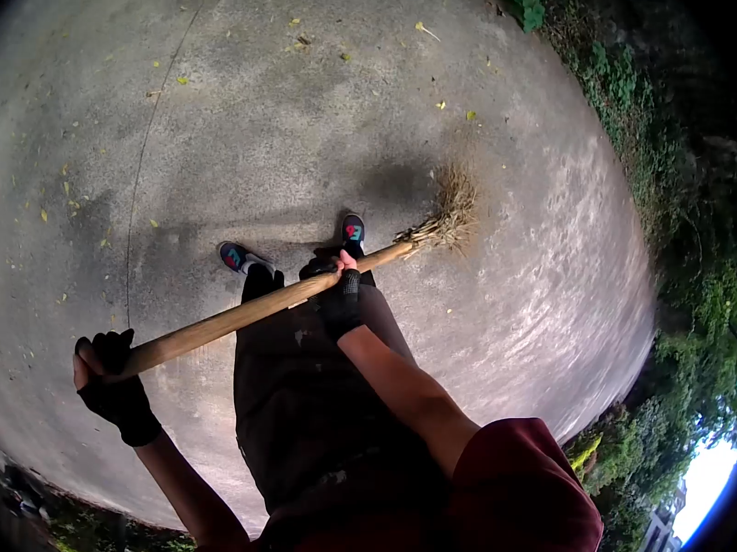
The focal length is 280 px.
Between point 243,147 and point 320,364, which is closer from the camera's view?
point 320,364

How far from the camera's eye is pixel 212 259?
1.018 m

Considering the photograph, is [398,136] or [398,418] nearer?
[398,418]

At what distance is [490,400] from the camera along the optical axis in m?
2.249

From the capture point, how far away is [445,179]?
0.981 m

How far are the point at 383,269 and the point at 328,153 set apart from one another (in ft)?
1.904

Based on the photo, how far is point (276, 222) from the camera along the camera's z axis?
3.453 ft

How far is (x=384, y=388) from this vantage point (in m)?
0.396

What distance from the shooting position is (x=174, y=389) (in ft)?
3.712

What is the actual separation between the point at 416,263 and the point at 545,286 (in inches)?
50.85

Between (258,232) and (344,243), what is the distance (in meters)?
0.348

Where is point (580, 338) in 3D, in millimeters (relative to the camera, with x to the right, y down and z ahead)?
(2633, 772, 2710)

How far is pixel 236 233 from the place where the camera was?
3.317 ft

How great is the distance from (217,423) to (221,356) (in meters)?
0.510

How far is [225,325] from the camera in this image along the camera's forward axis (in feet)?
1.047

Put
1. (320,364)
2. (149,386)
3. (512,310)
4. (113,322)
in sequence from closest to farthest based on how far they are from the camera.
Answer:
(320,364)
(113,322)
(149,386)
(512,310)

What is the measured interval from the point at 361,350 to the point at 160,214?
965mm

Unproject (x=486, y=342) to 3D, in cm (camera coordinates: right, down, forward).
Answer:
(84.2, 47.0, 186.2)

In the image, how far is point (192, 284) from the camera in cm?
101.7

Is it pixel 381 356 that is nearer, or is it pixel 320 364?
pixel 381 356

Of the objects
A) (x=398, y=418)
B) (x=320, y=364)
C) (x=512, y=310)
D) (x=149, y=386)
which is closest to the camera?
(x=398, y=418)

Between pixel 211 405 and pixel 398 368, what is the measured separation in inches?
53.74

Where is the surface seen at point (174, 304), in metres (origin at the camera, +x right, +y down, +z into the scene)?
(-0.831, 0.126, 1.013)
